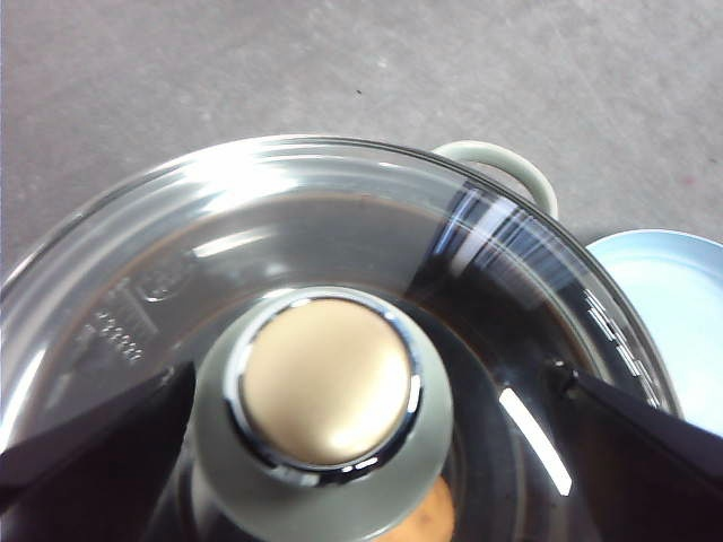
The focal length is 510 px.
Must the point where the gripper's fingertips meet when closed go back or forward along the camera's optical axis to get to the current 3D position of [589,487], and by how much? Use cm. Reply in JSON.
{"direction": "back", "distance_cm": 2.1}

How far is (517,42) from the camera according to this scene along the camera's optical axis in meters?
0.475

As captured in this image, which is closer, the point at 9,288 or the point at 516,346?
the point at 9,288

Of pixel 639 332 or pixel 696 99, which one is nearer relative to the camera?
pixel 639 332

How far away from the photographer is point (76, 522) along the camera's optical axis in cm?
8.6

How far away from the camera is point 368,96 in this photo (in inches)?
16.89

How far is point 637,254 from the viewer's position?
1.196 feet

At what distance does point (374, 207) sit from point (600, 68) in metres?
0.348

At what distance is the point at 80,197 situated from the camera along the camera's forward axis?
361mm

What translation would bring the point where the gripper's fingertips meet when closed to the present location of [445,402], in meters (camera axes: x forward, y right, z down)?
(0.012, 0.022, 0.010)

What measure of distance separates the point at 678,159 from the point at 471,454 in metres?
0.323

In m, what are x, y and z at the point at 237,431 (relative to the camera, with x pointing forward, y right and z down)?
(0.119, -0.030, 0.037)

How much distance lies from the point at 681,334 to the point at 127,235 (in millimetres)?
339

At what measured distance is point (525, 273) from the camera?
8.81 inches

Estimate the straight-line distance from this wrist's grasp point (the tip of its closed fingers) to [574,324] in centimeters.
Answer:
11.5

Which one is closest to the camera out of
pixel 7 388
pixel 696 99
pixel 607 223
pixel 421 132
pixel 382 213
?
pixel 7 388

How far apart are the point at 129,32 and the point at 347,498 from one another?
454 mm

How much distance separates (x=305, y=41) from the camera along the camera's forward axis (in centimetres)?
45.4

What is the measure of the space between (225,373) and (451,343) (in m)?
0.154

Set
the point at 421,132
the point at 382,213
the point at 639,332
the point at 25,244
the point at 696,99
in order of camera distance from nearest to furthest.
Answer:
the point at 639,332, the point at 382,213, the point at 25,244, the point at 421,132, the point at 696,99

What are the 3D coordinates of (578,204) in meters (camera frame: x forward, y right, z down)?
(0.394, 0.160, -0.051)

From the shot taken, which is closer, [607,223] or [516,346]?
[516,346]

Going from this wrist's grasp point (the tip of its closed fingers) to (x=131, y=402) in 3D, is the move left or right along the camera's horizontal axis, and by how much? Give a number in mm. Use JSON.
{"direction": "left", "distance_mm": 48}

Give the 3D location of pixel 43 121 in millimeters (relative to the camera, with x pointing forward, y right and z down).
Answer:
(391, -248, -114)

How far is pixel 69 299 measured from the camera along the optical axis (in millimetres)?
188

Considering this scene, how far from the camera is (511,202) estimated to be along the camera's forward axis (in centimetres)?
22.7

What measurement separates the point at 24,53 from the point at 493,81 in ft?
1.292
